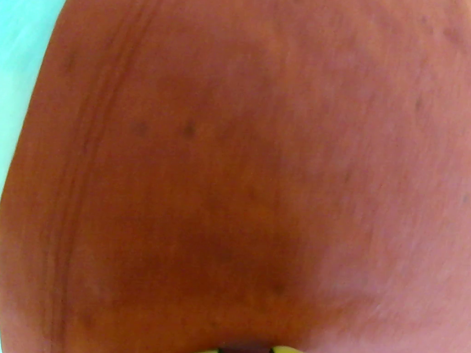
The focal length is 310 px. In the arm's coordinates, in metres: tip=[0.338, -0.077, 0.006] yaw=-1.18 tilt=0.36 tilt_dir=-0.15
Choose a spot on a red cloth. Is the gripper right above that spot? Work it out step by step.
Red cloth: pixel (261, 150)
Where the gripper would land: (219, 341)
Offset right in the picture ≈ 0.011 m
Offset up in the picture ≈ 0.060 m
Picture right, in the arm's axes = (cos(yaw), sin(yaw)) = (cos(-1.18), sin(-1.18)) = (0.381, -0.925)
Picture up, in the arm's axes = (-sin(yaw), cos(yaw)) = (0.925, 0.381)
Move = offset right × picture right + offset up × picture up = 0.011 × (0.381, -0.925) + 0.060 × (0.925, 0.381) = (0.060, 0.013) m
Target = tip + move = (0.338, -0.077) + (0.060, 0.013) = (0.398, -0.064) m
Distance to move = √(0.060² + 0.013²) = 0.061 m
Lined up (within 0.02 m)? 0.061 ≥ 0.02, so no
